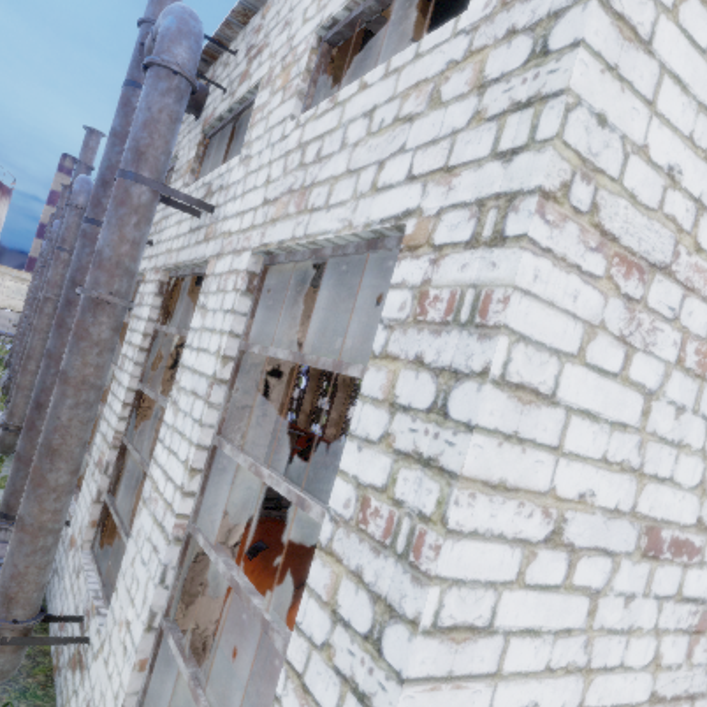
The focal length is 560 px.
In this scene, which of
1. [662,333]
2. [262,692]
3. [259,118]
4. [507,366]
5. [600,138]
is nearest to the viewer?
[507,366]

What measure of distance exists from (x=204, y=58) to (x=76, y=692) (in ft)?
35.3

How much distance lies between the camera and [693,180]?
348 centimetres

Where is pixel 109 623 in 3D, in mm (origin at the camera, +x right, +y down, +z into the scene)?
(-3106, 3465, 7082)

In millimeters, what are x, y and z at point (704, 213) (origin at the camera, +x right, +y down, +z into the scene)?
(2230, -878, 3578)

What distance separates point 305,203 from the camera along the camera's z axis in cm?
534

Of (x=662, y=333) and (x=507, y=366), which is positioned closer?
(x=507, y=366)

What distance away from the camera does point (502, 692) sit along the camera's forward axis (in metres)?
3.02

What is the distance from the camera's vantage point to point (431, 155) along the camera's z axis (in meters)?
3.74

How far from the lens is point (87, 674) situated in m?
7.35

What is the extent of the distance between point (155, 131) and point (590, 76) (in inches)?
248

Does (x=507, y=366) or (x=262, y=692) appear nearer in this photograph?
(x=507, y=366)

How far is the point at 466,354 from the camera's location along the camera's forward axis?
2.93 m

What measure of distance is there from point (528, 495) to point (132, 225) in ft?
21.4

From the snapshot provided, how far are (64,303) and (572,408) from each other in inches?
411

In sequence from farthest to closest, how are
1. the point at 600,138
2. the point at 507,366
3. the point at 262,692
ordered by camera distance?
the point at 262,692 → the point at 600,138 → the point at 507,366

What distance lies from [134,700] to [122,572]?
65.8 inches

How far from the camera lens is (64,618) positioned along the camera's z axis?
8119mm

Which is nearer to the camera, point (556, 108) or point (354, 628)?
point (556, 108)

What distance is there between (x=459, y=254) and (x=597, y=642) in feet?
8.45

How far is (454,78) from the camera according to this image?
12.4 feet

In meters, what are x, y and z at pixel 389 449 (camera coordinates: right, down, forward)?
(0.21, 0.57, 3.25)

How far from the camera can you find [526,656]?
3101 mm
